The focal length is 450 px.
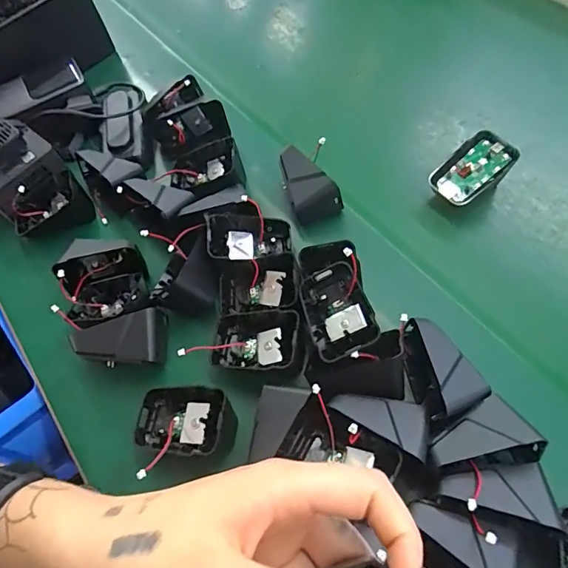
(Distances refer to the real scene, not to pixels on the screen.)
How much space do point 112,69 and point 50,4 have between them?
89 mm

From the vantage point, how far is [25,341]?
38.9cm

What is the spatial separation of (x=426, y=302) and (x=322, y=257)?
0.094 m

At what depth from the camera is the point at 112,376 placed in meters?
0.355

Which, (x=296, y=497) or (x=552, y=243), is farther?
(x=552, y=243)

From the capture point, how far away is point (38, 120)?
1.474 feet

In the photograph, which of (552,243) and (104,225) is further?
(104,225)

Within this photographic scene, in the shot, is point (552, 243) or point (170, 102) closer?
point (552, 243)

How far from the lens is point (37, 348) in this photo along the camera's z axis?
1.255ft

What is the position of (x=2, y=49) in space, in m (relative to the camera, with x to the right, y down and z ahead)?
(-0.300, -0.249, 0.483)

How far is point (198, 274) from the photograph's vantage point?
35.5cm

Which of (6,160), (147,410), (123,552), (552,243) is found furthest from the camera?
(6,160)

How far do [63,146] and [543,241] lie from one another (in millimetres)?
485

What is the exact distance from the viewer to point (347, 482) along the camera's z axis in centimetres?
18.3

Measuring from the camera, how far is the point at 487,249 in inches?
15.23

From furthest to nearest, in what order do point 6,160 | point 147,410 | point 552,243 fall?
point 6,160, point 552,243, point 147,410

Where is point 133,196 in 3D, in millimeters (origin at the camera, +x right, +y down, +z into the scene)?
(-135, -79, 408)

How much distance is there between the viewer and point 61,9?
49.5cm

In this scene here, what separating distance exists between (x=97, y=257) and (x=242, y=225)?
0.124m

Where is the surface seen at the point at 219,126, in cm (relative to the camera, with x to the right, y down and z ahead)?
(-6.5, -16.0, 46.0)

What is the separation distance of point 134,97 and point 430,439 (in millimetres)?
444

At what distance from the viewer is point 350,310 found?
1.063 ft

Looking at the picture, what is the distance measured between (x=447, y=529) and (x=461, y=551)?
0.46 inches
